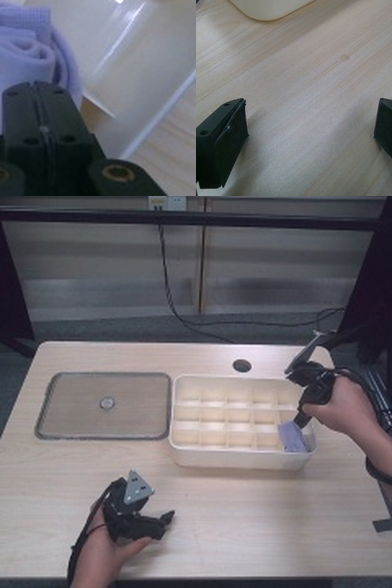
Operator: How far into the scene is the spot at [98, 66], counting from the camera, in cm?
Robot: ~20.4cm
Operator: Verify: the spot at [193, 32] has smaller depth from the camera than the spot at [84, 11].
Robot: yep
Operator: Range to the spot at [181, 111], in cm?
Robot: ~21.8cm
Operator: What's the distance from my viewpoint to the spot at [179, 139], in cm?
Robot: ~22.2cm
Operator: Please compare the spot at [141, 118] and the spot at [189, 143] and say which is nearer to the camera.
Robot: the spot at [141, 118]
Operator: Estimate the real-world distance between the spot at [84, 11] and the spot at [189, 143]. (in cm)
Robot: ~9.2cm
